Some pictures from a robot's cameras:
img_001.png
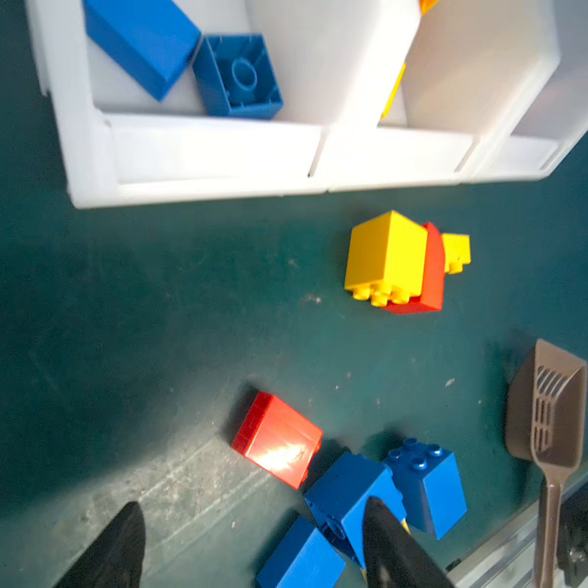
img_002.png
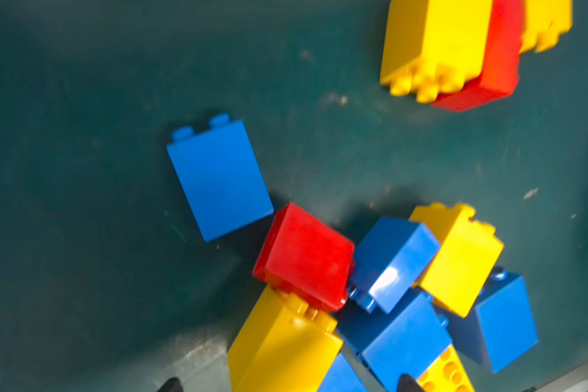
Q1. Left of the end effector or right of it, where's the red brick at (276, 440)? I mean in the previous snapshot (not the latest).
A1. right

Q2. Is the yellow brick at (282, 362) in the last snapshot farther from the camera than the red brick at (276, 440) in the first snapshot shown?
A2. no

